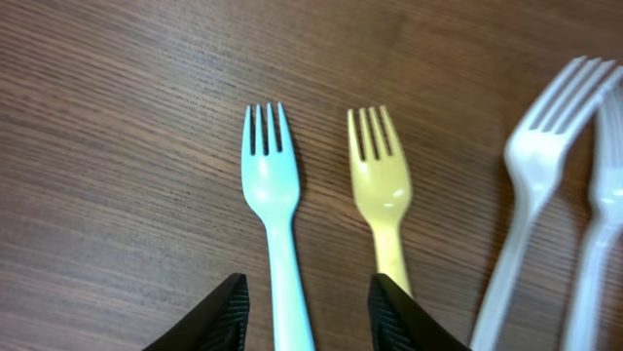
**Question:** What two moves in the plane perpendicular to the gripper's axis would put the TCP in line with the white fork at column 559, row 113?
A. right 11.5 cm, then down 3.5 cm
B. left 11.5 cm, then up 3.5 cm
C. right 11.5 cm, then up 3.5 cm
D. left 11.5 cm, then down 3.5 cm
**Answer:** C.

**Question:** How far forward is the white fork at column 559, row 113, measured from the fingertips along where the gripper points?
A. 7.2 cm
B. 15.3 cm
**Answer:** A.

